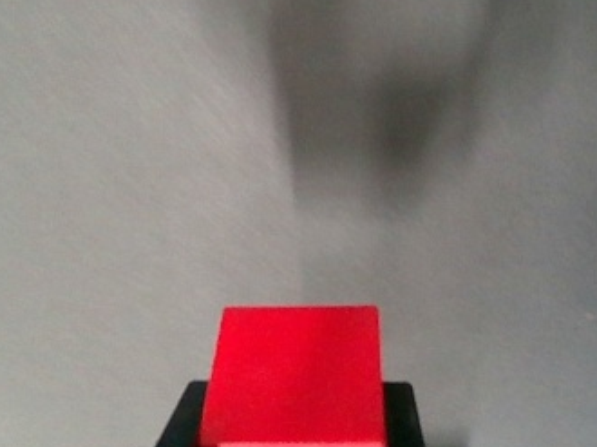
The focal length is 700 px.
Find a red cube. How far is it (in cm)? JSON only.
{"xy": [295, 413], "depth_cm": 13.3}
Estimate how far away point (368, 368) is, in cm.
14.1
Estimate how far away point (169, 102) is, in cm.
18.9
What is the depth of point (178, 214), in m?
0.210
